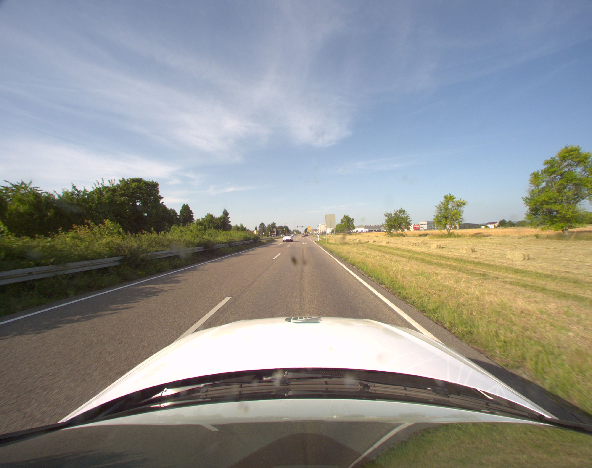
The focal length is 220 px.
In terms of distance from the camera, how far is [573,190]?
2012cm

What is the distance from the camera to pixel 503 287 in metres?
6.67

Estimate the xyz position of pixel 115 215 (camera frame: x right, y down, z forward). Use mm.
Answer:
(-25798, -2312, 30953)

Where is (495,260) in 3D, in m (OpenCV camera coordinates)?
(10.30, 1.45, 11.68)

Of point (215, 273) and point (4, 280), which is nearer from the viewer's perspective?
point (4, 280)

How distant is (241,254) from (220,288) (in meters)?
11.1

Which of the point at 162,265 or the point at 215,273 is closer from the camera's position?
the point at 215,273

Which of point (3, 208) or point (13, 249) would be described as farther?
point (3, 208)

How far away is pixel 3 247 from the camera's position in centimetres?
540

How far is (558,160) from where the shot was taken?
21.6m

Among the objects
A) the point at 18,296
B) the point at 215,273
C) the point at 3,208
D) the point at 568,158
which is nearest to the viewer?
the point at 18,296

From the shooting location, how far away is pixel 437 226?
36.5 meters

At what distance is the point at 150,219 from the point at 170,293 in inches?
1367

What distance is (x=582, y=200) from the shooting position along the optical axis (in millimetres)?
20968

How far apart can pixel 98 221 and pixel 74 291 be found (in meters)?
27.6

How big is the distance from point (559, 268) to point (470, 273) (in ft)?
11.7

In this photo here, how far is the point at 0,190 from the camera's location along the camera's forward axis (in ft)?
71.4

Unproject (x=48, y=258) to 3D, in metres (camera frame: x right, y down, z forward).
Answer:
(-6.83, 0.68, 6.00)

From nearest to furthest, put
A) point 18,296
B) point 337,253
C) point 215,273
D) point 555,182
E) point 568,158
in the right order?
1. point 18,296
2. point 215,273
3. point 337,253
4. point 568,158
5. point 555,182

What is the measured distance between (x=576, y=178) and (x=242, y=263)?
2959cm

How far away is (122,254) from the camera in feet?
26.1

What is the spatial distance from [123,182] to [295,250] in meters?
30.9

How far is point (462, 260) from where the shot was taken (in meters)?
12.6
